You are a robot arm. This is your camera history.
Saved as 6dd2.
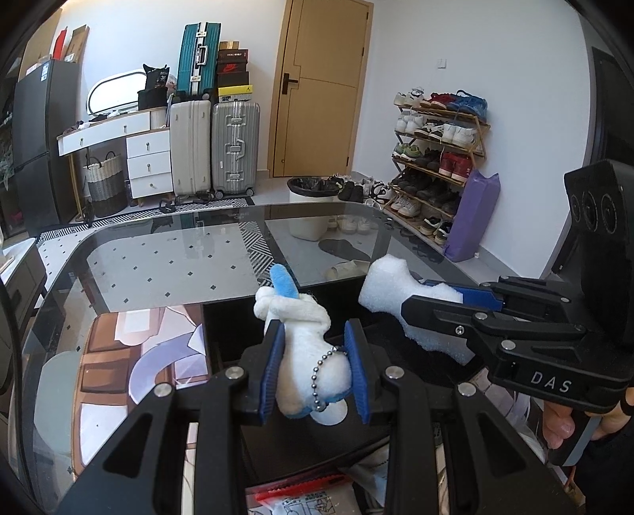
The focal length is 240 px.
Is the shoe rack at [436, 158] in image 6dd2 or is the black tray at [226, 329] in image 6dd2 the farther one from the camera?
Probably the shoe rack.
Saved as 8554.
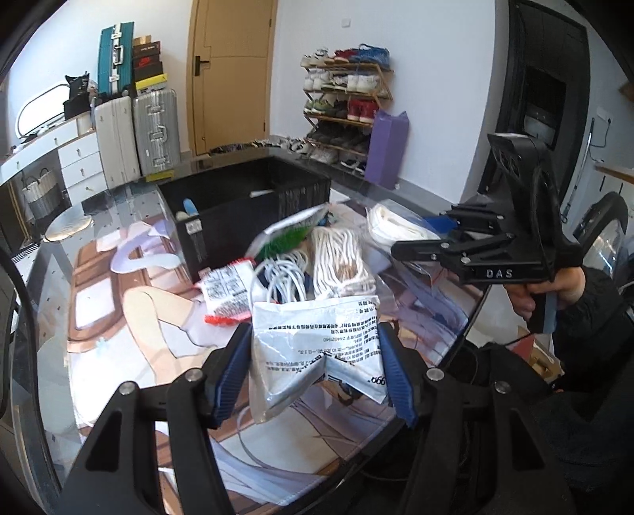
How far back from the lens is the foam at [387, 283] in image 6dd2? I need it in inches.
That's 6.0 inches.
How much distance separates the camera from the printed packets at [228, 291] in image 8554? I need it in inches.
I'd say 7.3 inches.
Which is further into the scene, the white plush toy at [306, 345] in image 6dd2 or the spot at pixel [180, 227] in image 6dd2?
the spot at pixel [180, 227] in image 6dd2
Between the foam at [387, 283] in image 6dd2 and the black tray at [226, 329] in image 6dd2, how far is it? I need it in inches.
I'd say 4.6 inches.
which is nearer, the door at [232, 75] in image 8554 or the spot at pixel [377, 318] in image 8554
The spot at pixel [377, 318] in image 8554, by the look of it.
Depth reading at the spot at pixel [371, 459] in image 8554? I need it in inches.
Estimated at 4.5 inches.
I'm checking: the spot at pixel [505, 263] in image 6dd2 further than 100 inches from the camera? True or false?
false
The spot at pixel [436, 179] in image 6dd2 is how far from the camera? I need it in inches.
Somewhere near 59.9 inches.
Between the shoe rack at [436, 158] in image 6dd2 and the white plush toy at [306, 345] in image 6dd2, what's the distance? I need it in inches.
Best guess: 66.0 inches.
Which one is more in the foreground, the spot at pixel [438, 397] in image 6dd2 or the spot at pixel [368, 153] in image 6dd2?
The spot at pixel [438, 397] in image 6dd2 is closer.
